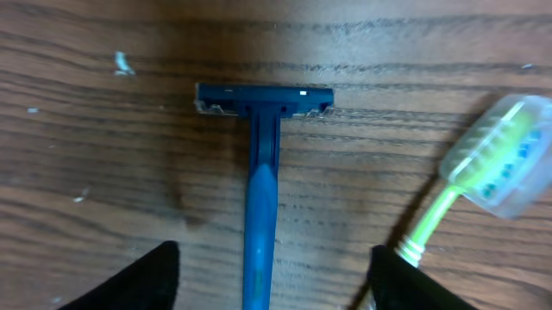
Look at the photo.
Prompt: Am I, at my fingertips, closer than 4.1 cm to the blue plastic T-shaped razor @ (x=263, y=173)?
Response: yes

